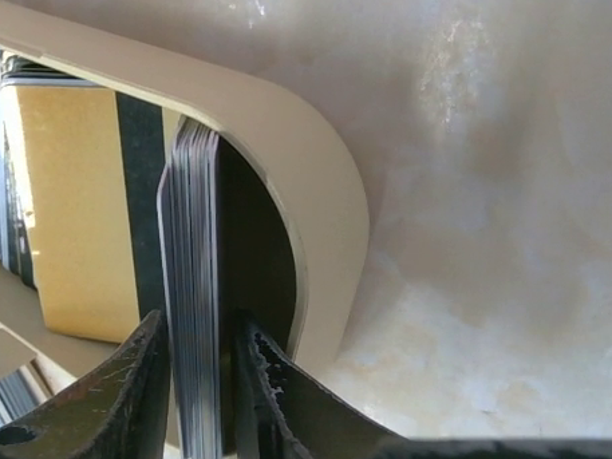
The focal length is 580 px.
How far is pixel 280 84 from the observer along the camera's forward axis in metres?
0.157

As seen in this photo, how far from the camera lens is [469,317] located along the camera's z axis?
0.154 meters

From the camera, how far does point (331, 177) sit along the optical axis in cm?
13.8

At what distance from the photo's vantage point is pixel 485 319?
152mm

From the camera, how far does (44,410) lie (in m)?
0.078

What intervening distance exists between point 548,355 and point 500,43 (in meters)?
0.073

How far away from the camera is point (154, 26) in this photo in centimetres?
17.0

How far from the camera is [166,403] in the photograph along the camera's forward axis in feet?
0.432

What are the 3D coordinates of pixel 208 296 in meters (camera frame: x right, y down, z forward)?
(-0.021, 0.014, 0.122)

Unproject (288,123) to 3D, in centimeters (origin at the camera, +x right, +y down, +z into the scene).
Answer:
(-0.4, -2.4, 13.4)

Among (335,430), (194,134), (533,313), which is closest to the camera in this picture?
(335,430)

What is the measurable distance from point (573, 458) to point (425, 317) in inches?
4.93

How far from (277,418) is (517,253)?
83 mm

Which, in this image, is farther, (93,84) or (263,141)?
(93,84)

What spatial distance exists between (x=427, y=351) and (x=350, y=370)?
0.086 ft

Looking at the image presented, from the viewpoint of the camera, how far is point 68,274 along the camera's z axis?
17.1 cm

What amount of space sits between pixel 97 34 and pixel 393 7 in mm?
85

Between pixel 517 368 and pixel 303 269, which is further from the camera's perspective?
pixel 517 368

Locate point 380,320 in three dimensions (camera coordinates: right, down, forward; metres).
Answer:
(0.020, 0.025, 0.166)

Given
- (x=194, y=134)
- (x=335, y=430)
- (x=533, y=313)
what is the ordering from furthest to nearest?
(x=533, y=313), (x=194, y=134), (x=335, y=430)

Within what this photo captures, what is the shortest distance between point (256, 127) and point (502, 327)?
7.9cm

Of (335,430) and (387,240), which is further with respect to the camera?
(387,240)

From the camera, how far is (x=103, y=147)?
6.00 inches
